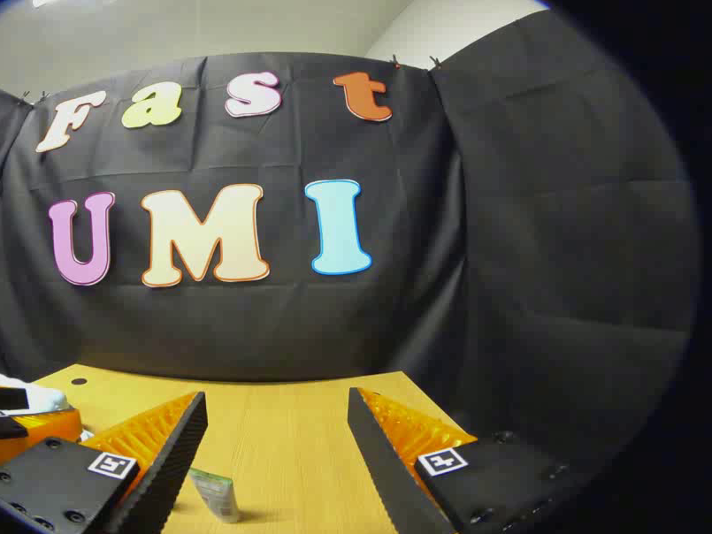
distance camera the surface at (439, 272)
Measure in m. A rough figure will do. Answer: 0.88
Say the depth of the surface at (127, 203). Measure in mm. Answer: 631
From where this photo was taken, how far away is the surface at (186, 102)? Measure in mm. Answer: 708
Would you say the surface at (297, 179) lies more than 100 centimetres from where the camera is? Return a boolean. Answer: false
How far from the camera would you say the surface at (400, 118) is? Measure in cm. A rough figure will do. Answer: 90
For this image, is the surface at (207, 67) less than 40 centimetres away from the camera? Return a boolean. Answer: false
